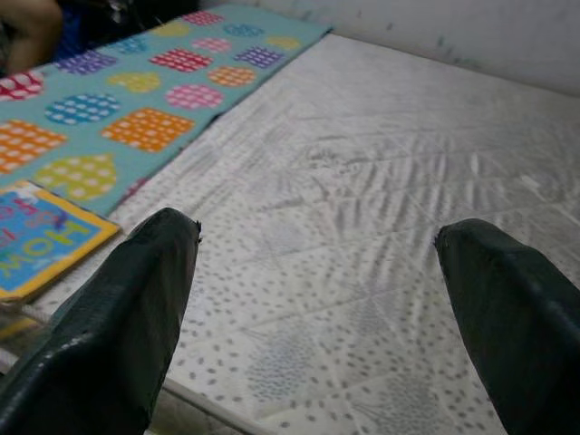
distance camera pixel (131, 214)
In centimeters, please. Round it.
54 centimeters
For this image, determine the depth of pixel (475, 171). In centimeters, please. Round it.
75 centimeters
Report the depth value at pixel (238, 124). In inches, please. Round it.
30 inches
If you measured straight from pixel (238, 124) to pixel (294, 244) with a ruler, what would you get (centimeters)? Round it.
35 centimeters
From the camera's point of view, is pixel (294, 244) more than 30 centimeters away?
Yes
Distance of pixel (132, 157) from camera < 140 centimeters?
Yes
